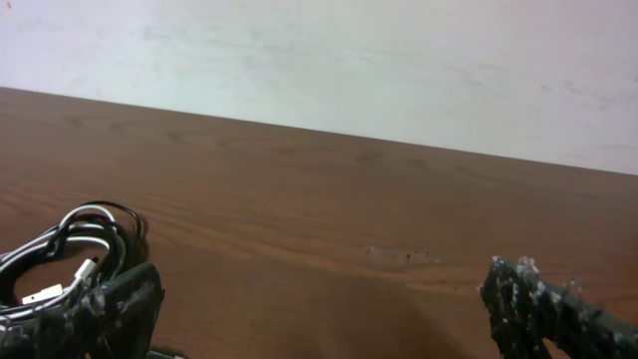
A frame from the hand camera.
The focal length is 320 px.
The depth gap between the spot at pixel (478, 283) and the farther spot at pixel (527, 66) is 0.195 m.
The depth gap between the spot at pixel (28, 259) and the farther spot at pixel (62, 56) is 0.336 m.
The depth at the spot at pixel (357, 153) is 0.544 m.
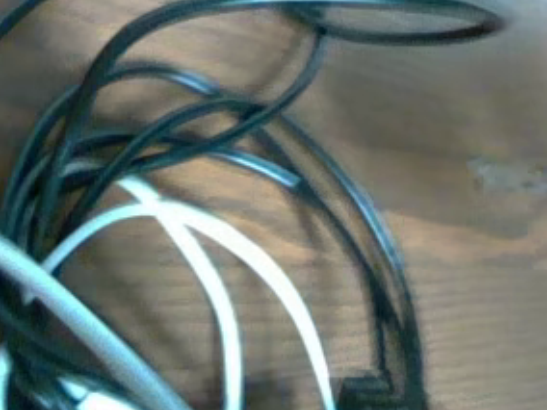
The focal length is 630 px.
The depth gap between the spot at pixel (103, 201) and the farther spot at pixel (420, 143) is 0.115 m.
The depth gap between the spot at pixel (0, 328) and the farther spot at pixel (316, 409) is 0.073 m.
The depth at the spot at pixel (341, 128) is 0.253 m.
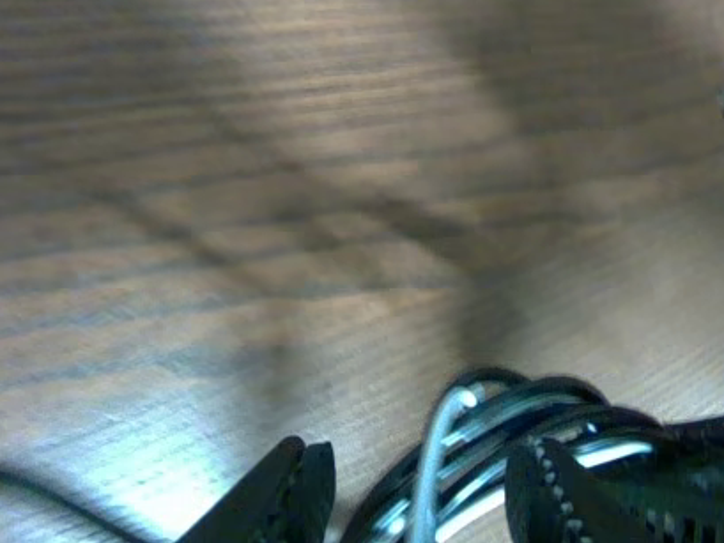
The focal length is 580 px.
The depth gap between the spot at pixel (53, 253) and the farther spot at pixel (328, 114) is 0.035 m.
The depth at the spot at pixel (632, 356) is 0.271 m.
